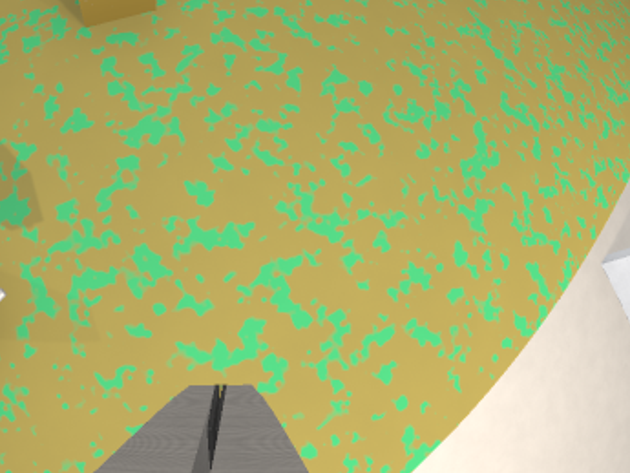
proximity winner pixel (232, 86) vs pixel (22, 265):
pixel (22, 265)
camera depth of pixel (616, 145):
29 centimeters
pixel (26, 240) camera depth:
16 centimeters
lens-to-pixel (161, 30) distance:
20 centimeters
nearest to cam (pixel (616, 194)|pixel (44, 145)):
pixel (44, 145)
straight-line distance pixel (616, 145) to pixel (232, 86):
30 centimeters
